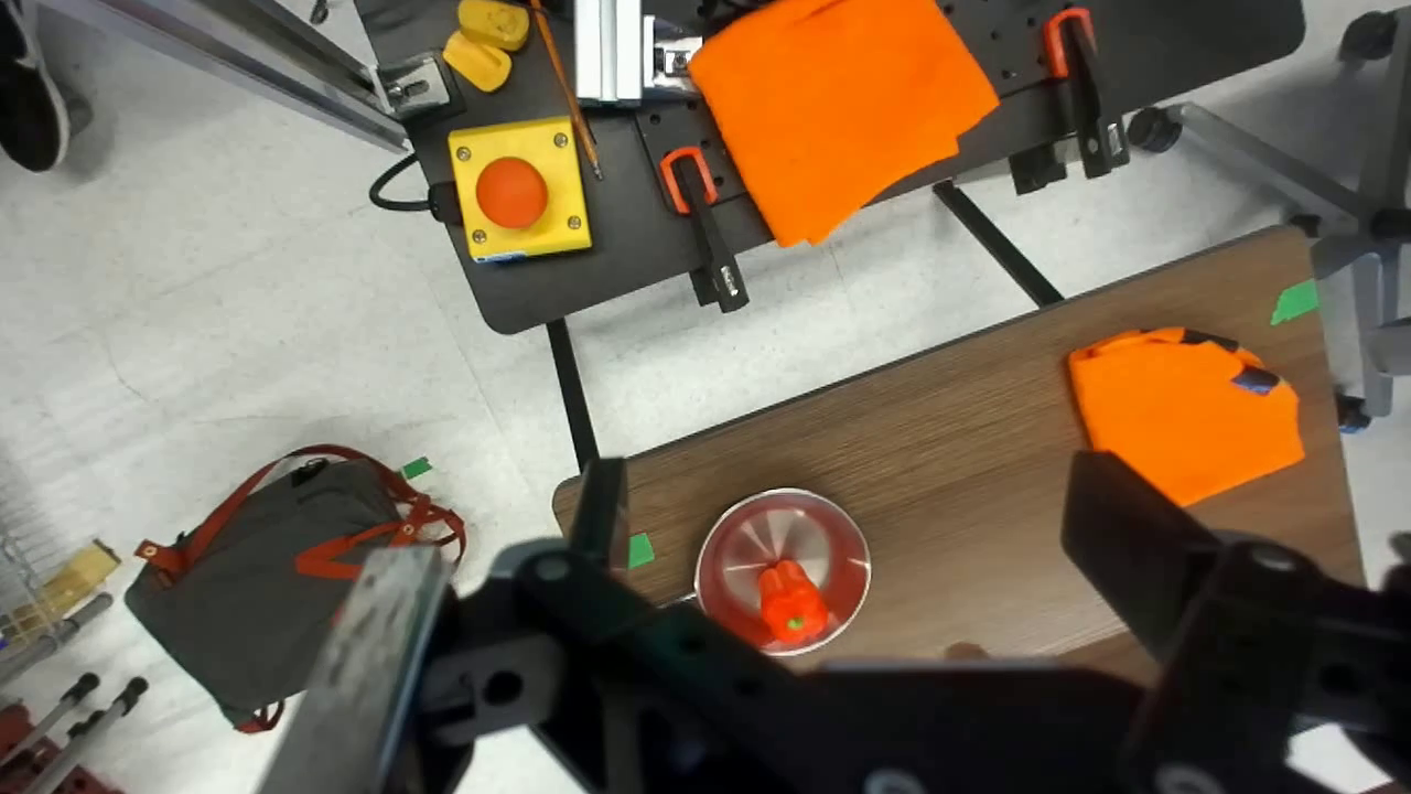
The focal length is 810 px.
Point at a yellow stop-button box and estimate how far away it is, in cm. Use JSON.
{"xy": [518, 190], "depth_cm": 45.8}
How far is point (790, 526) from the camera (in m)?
0.651
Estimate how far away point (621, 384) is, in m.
1.343
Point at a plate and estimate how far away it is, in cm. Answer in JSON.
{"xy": [772, 533], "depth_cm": 65.1}
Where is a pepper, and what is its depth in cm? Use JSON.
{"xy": [793, 609], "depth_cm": 61.8}
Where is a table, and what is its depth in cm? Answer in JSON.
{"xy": [958, 486], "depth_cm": 67.0}
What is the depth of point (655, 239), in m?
0.561
